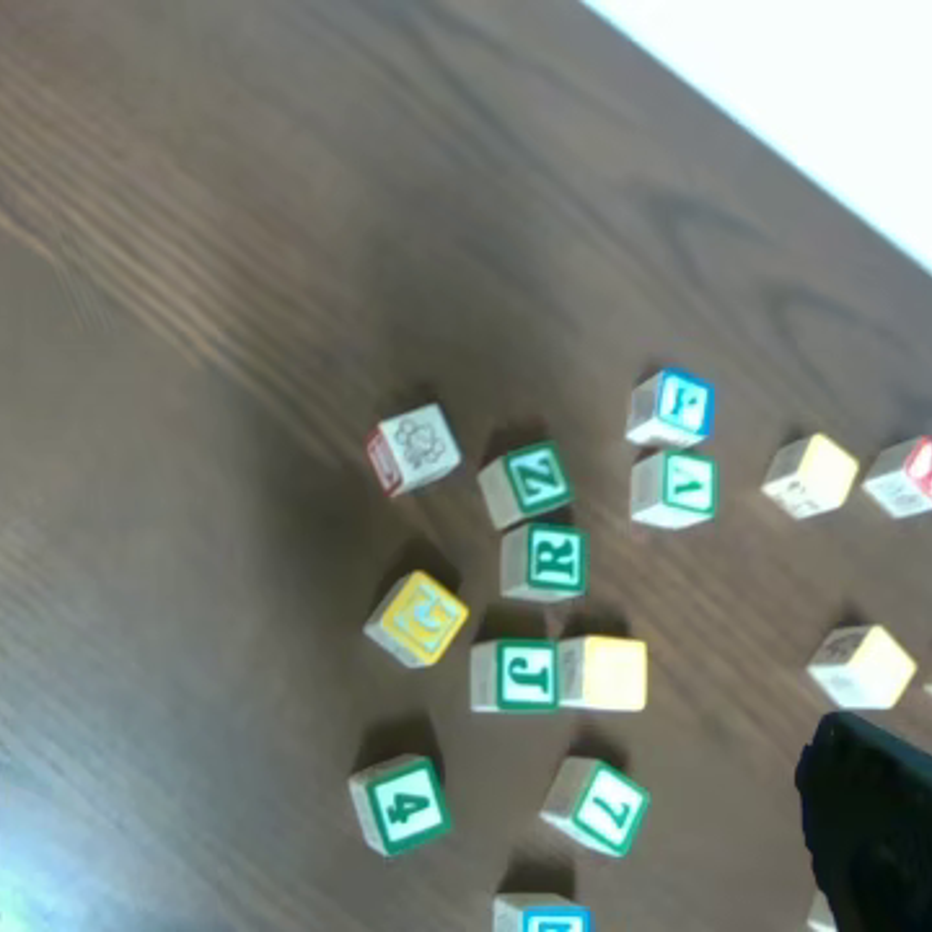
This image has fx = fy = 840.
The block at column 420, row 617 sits 35.9 cm from the camera.
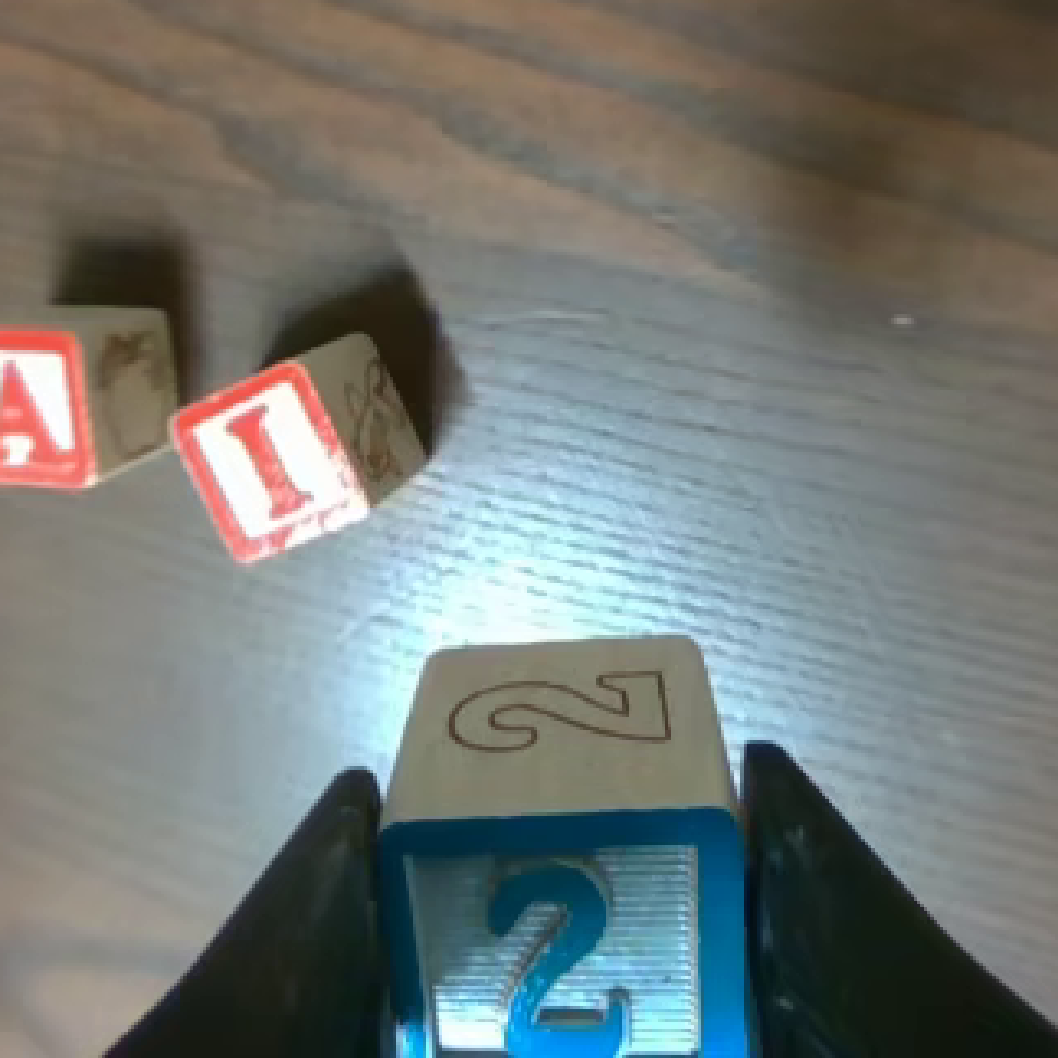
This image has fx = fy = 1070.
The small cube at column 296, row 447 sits 18.1 cm from the camera.
